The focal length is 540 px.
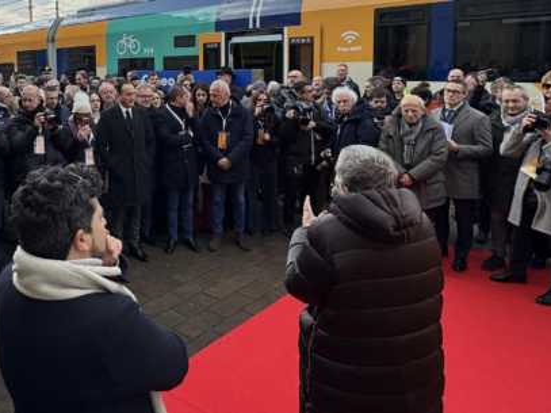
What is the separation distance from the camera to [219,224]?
6140 millimetres

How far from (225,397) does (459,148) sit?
327 cm

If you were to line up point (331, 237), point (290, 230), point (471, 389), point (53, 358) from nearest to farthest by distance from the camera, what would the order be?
point (53, 358) < point (331, 237) < point (471, 389) < point (290, 230)

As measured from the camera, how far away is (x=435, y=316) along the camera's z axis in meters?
2.21

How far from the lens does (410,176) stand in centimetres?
499

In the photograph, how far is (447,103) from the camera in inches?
211

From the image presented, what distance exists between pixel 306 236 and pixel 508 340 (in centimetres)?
241

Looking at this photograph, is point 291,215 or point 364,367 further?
point 291,215

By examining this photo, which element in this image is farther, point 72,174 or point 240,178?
point 240,178

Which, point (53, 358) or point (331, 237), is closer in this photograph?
point (53, 358)

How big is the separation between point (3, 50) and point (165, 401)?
17926mm

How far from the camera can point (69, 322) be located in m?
1.39

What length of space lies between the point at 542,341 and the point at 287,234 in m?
3.13

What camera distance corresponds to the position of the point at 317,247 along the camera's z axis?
212 centimetres

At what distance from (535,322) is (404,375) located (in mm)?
2580

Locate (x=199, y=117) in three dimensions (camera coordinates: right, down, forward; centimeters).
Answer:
(-86, -101, 605)

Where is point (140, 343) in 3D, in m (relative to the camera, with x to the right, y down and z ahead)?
(-0.36, 0.36, 1.43)

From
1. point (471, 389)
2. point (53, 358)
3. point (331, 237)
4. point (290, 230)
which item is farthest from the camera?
point (290, 230)

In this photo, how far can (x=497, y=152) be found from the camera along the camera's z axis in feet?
17.5

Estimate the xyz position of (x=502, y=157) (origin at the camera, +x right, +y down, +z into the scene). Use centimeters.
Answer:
(215, -46, 524)

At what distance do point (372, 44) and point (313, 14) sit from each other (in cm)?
132

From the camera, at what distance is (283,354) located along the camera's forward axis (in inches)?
146

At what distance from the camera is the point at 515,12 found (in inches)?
301
